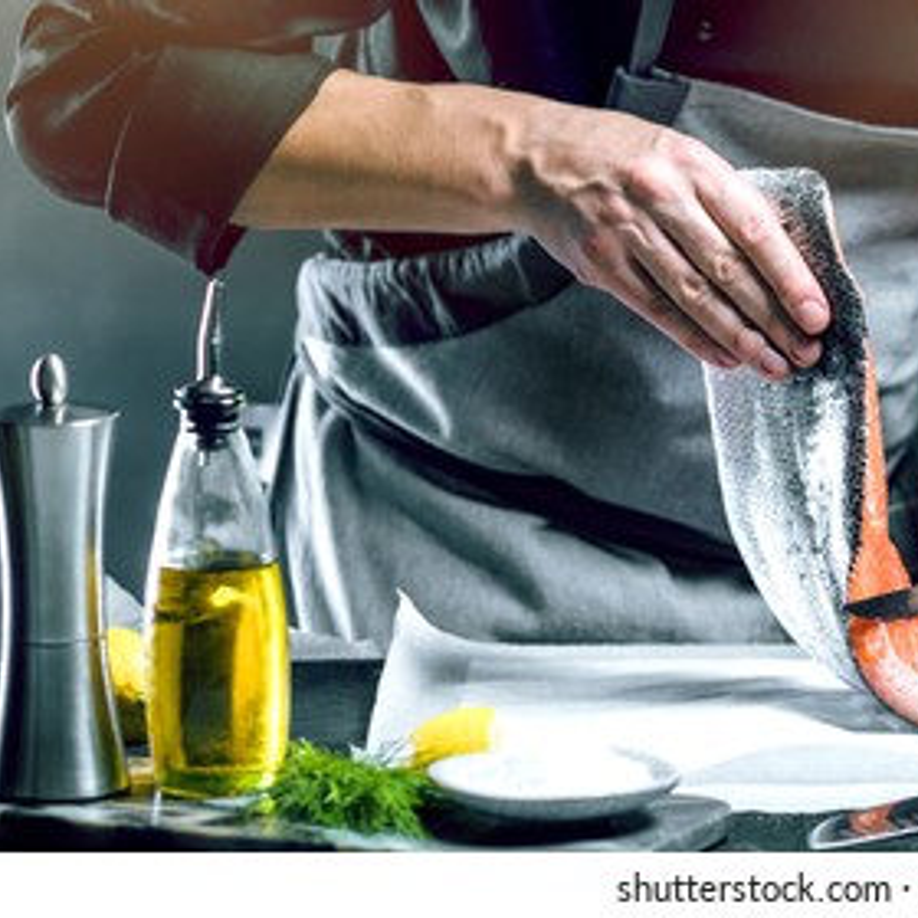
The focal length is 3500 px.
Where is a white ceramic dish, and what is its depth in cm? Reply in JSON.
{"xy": [555, 781], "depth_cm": 167.6}
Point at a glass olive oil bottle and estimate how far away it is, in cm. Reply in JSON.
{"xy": [211, 598], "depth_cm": 171.8}
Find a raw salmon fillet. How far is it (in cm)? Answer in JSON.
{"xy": [857, 558], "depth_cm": 199.4}
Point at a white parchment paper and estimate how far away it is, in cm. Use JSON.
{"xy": [791, 713], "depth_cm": 197.2}
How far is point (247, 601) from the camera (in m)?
1.724
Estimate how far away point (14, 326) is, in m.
2.738
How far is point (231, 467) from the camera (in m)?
1.740
